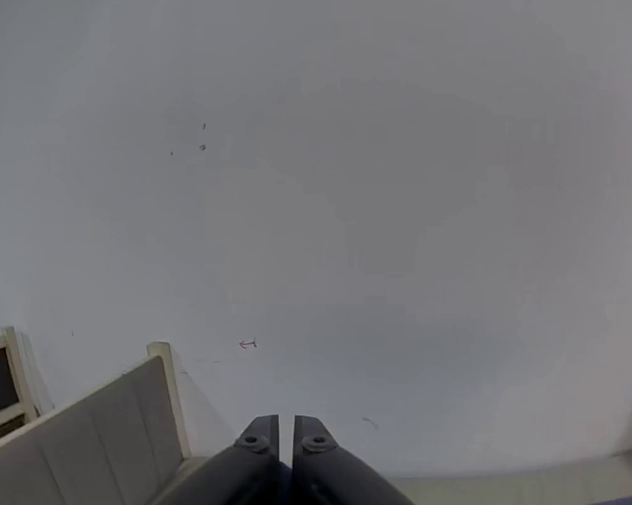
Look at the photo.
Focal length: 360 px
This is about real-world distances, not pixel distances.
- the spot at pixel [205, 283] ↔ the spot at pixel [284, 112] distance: 0.506 m
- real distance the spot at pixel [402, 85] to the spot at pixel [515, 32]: 0.352 m
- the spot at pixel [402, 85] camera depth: 0.794 m
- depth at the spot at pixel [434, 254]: 0.821 m
